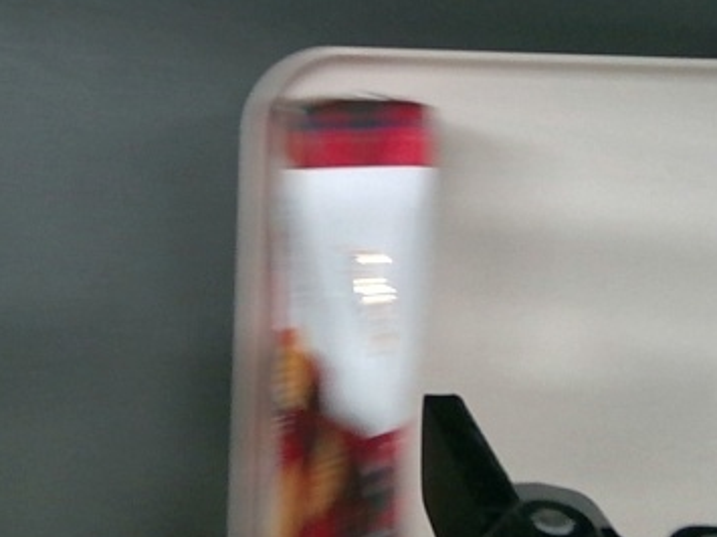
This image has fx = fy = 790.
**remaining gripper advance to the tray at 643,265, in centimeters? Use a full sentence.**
For the fingertips to be even with the tray at 643,265, the arm must advance 13.8 cm.

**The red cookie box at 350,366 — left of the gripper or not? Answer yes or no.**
no

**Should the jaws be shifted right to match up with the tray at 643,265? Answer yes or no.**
yes

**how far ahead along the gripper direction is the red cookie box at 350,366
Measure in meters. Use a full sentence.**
Moving straight along its axis, the tool tip reaches the level of the red cookie box at 350,366 after 0.042 m.

